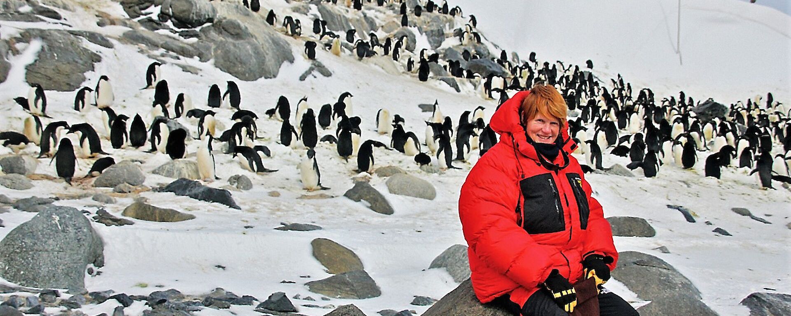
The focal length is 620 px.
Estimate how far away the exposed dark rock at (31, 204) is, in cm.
542.6
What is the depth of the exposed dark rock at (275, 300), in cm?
338.3
